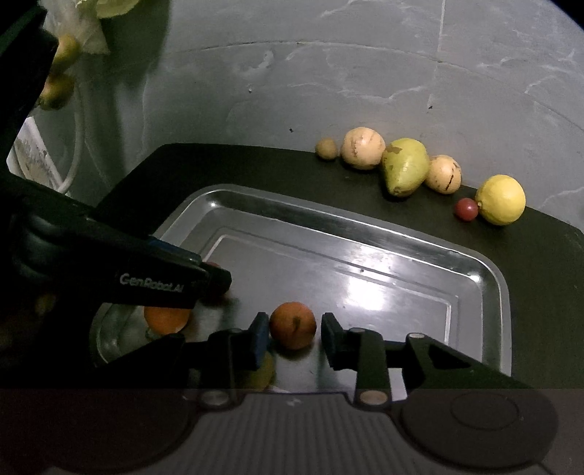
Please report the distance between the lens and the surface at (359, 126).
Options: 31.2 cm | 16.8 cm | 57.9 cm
31.2 cm

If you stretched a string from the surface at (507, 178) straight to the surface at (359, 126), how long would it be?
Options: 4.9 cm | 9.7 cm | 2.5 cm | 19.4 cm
19.4 cm

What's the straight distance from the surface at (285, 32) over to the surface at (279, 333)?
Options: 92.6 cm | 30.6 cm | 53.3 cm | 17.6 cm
30.6 cm

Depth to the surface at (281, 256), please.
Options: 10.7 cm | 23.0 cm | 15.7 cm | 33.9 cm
23.0 cm

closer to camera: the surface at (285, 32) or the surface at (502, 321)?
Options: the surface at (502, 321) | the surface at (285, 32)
the surface at (502, 321)

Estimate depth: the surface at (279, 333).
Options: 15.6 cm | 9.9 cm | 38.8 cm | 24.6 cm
15.6 cm

